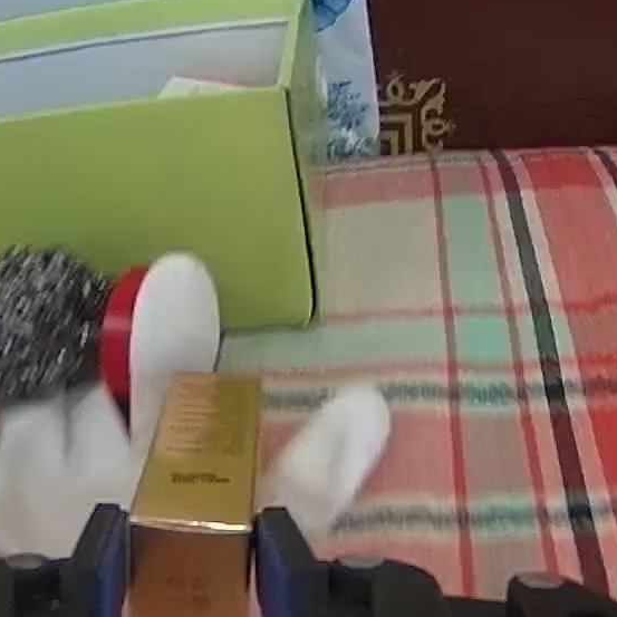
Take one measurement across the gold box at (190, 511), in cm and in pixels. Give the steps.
Real size ~ 1.9 cm
Edge pixels: (132, 508), (252, 515)
Size in the image = sqrt((252 - 132)**2 + (515 - 508)**2) = 120 px
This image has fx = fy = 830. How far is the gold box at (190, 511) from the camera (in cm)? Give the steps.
Distance = focal length * real size / size in the image = 830 * 1.9 / 120 = 13.1 cm
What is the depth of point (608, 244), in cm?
29.0
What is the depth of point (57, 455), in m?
0.241
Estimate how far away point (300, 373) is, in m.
0.269
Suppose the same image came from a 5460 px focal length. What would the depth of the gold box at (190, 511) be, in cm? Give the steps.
Distance = focal length * real size / size in the image = 5460 * 1.9 / 120 = 86.5 cm
